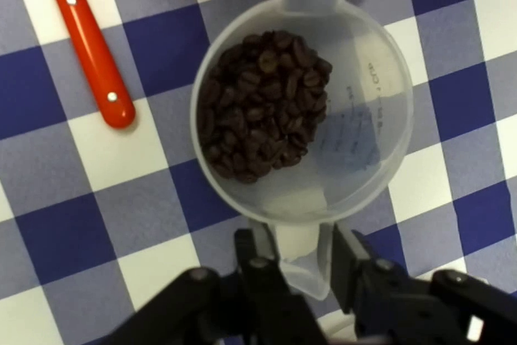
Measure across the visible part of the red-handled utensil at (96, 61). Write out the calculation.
Actual size ≈ 1.7 cm
Edges: (81, 68), (111, 55)
Apparent size = √((111 - 81)² + (68 - 55)²) = 33 px
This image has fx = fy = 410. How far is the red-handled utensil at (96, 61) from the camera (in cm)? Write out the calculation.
Distance from the camera = focal length · actual size / apparent size = 410 · 1.7 / 33 = 21.1 cm
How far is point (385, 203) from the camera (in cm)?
26.6
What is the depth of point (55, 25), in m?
0.216
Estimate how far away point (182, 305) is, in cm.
10.7
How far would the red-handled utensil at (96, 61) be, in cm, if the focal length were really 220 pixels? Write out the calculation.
Distance from the camera = focal length · actual size / apparent size = 220 · 1.7 / 33 = 11.3 cm
